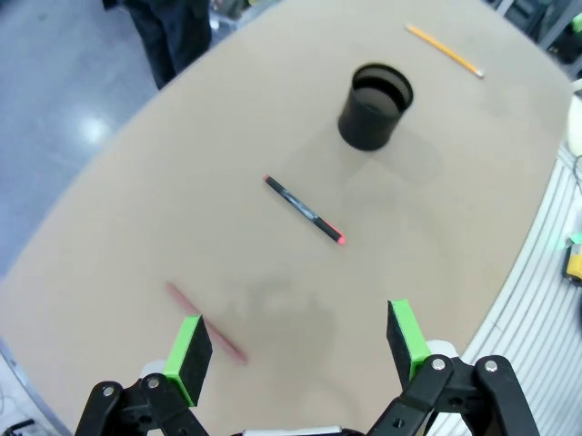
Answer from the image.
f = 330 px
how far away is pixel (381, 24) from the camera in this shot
I'd say 53.2 cm.
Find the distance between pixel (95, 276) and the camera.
40.9 cm.
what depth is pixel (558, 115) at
I'd say 51.9 cm.
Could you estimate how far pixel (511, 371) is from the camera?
The depth is 8.3 cm.
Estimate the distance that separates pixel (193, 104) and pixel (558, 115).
Straight line: 73.1 cm.
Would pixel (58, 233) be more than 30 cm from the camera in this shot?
yes
